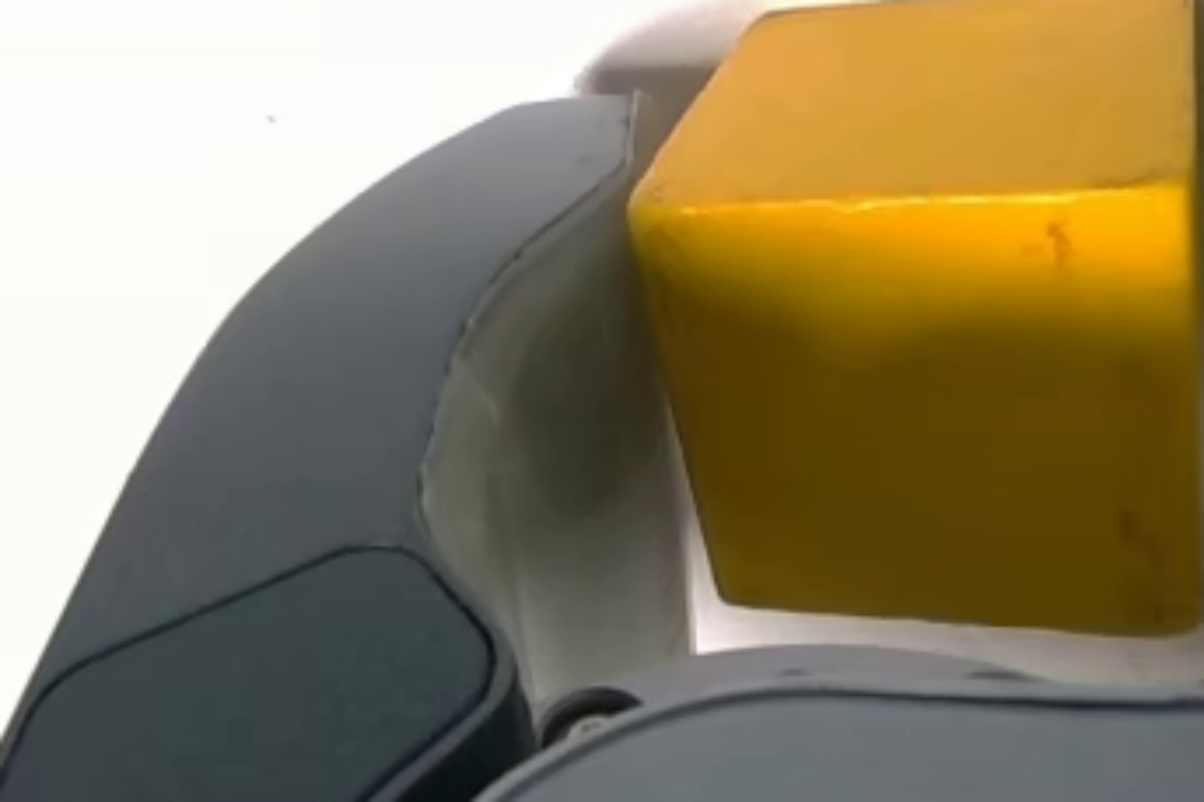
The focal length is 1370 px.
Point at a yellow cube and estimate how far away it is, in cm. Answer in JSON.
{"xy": [915, 215], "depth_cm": 9.5}
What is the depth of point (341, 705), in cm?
6.7
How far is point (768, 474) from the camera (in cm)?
11.0
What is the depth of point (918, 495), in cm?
10.6
